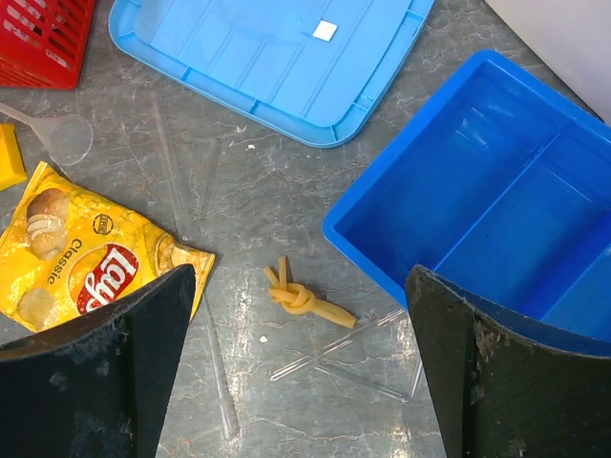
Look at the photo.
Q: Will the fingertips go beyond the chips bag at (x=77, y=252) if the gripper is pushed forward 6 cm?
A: nope
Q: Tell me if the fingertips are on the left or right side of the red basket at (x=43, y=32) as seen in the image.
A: right
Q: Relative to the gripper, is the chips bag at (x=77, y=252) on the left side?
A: yep
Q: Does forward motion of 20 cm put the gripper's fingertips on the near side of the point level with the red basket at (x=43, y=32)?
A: yep
